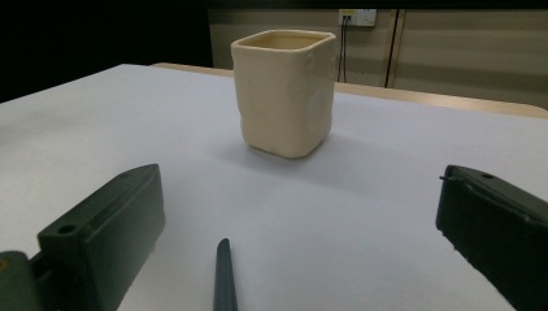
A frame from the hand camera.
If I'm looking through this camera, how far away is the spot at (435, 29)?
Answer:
1.220 metres
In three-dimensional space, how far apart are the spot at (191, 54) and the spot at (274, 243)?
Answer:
1.339 metres
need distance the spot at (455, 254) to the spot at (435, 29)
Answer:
1.341 metres
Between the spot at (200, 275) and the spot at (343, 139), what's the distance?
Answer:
0.204 metres
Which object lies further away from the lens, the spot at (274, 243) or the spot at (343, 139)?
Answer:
the spot at (343, 139)
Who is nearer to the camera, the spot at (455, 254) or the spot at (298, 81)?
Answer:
the spot at (455, 254)
